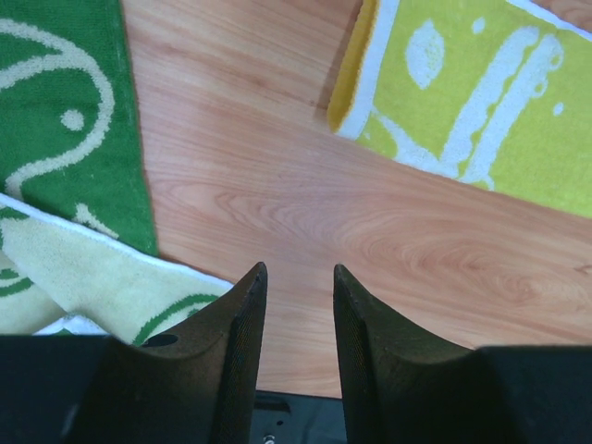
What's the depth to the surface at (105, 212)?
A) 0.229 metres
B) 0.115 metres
A) 0.229 metres
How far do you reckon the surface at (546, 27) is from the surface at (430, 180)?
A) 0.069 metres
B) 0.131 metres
B) 0.131 metres
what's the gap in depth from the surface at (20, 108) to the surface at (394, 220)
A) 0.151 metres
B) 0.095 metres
B) 0.095 metres
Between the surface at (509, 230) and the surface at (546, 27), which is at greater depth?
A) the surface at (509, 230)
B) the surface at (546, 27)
A) the surface at (509, 230)
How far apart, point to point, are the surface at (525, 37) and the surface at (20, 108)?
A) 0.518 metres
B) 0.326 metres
B) 0.326 metres
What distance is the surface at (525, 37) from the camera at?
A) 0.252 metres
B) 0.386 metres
A) 0.252 metres
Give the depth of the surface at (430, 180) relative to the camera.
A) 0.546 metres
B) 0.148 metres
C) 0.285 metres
C) 0.285 metres
